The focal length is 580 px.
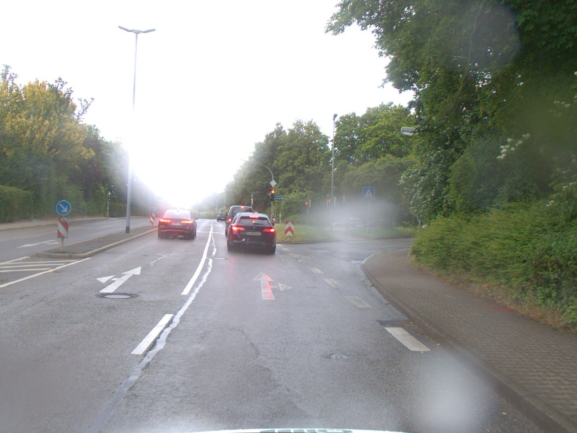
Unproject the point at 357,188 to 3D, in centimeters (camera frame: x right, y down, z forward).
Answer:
(522, -199, 4413)

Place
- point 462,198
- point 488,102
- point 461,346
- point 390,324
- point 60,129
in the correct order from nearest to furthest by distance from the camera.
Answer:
1. point 461,346
2. point 390,324
3. point 488,102
4. point 462,198
5. point 60,129

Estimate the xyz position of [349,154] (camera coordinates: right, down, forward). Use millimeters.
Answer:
(7947, -7720, 75839)

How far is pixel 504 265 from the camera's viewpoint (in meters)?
10.9

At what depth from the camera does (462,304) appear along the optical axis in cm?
1005

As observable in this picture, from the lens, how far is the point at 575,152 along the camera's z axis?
8.62 m

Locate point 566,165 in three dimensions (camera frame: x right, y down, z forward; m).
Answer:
(4.25, -0.75, 9.00)

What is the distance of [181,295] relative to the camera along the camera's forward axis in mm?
10925

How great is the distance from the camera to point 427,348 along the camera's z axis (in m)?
7.08

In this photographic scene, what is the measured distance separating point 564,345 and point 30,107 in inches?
1838

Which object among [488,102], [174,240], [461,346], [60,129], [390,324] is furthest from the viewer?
[60,129]

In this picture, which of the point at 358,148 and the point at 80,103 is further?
the point at 358,148

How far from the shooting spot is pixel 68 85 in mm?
47322

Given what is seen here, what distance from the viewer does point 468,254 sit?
13.5 metres

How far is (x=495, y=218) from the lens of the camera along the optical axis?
39.6 feet

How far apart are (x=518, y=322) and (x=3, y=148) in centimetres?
4709

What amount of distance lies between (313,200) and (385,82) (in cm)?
6244

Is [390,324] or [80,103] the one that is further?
[80,103]

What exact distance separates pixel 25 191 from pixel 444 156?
3525 cm

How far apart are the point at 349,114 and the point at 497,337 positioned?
231 feet

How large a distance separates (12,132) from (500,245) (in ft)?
138

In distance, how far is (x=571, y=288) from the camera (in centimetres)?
854

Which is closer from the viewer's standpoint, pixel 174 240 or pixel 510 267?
pixel 510 267
